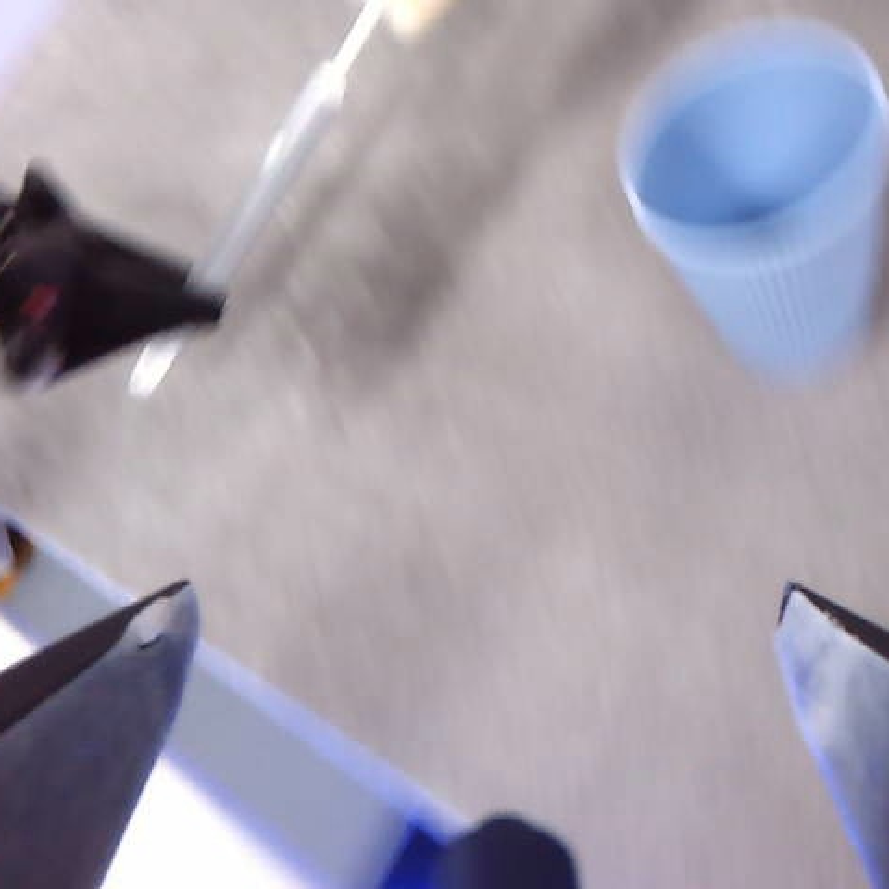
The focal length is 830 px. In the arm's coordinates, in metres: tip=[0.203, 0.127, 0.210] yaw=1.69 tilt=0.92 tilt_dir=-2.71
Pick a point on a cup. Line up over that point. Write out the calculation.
Cup: pixel (767, 184)
Where the gripper would land: (705, 764)
Error right in the image ~ 0.058 m
Error up in the image ~ 0.197 m
Image right, in the arm's axes = (cos(yaw), sin(yaw)) = (cos(1.69), sin(1.69)) = (-0.119, 0.993)
Image up, in the arm's axes = (-sin(yaw), cos(yaw)) = (-0.993, -0.119)
Move = error right * image right + error up * image up = 0.058 * (-0.119, 0.993) + 0.197 * (-0.993, -0.119) = (-0.203, 0.034) m
New position = tip + move = (0.203, 0.127) + (-0.203, 0.034) = (0.000, 0.161) m
Length of the move = sqrt((-0.203)**2 + 0.034**2) = 0.206 m
Lined up before moving (within 0.02 m)? 0.206 >= 0.02, so no
